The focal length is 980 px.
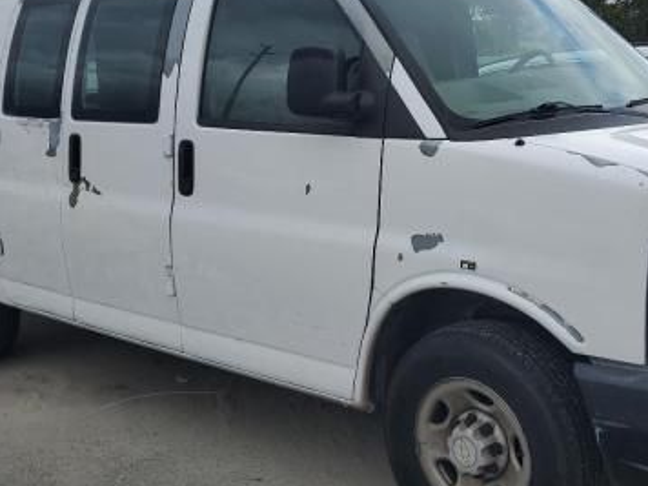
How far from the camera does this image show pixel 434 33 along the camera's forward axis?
143 inches

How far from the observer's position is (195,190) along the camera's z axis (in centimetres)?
412

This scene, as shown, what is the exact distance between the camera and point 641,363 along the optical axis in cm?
287

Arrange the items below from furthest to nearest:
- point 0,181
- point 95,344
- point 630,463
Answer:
point 95,344 > point 0,181 > point 630,463

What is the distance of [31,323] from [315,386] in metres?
3.61

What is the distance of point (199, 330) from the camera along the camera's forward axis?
4.24 meters

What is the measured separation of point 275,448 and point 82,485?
0.85m

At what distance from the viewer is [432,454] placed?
3470 millimetres

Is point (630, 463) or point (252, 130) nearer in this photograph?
point (630, 463)

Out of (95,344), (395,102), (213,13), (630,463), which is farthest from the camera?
(95,344)

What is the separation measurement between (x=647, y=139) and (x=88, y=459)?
2.82 metres

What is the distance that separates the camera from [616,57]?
13.4ft

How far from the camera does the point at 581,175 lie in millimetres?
2945

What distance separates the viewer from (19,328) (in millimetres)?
6160

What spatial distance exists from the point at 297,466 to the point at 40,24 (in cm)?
257

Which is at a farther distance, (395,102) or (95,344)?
(95,344)

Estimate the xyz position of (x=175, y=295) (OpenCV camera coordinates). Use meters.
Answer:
(-0.64, 0.23, 4.31)

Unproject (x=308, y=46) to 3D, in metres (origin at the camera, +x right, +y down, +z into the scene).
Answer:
(-0.06, -0.74, 3.66)

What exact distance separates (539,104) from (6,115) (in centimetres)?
297

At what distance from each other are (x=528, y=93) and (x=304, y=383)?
1.40m

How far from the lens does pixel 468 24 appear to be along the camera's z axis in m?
3.76

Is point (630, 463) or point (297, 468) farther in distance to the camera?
point (297, 468)

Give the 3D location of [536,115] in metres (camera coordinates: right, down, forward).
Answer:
(0.75, -0.45, 3.39)
